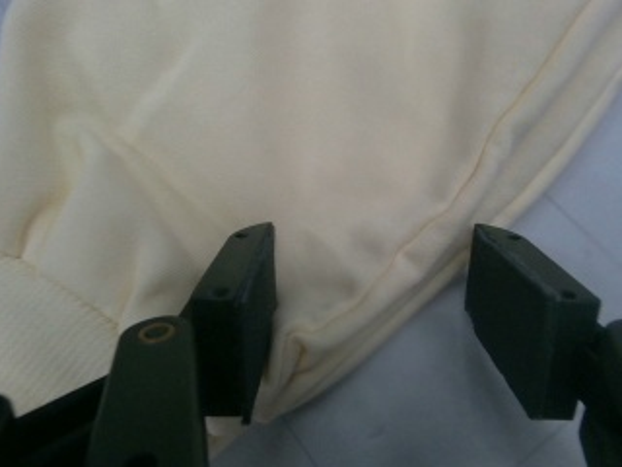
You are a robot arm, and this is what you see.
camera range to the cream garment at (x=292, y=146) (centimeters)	11.1
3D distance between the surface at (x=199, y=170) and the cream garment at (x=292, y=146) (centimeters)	2.7
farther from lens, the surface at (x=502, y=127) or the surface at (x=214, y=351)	surface at (x=502, y=127)
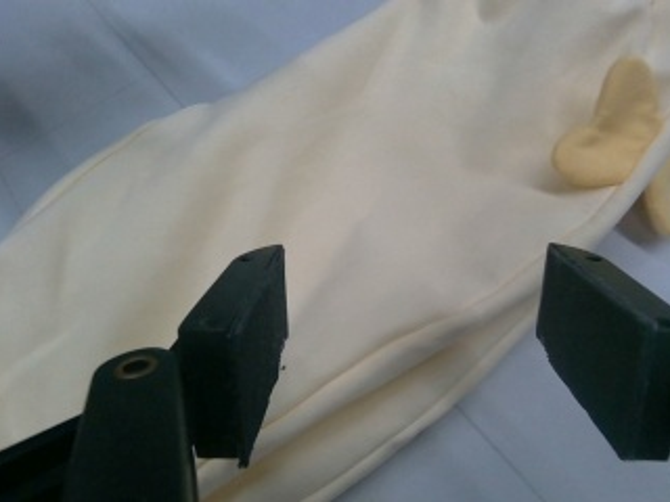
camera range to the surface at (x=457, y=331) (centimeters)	14.1
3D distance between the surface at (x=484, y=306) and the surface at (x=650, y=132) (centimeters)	8.6
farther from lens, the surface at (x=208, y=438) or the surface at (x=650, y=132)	surface at (x=650, y=132)
